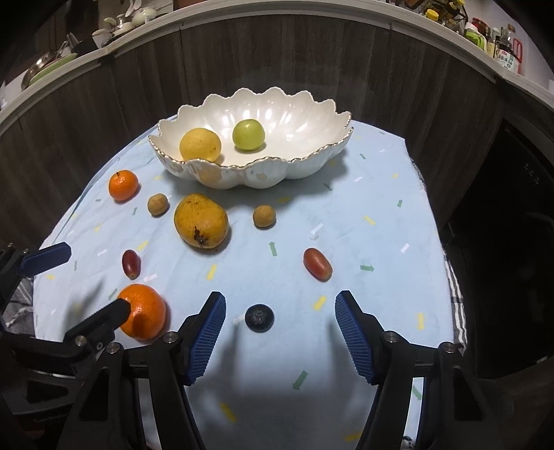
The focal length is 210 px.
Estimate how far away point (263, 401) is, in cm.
11.4
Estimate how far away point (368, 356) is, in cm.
6.7
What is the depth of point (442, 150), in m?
0.485
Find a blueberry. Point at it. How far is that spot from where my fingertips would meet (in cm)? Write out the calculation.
Where the fingertips would meet: at (282, 296), depth: about 12.9 cm
Blueberry: at (259, 318), depth: about 14.8 cm
Forward = object depth - fingertip depth = 14.8 - 12.9 = 1.9 cm
Right of the fingertips: about -1.6 cm
Down from the fingertips: about 2.2 cm
Distance = sqrt(forward^2 + right^2 + down^2) = sqrt(1.9^2 + (-1.6)^2 + 2.2^2) = 3.3 cm
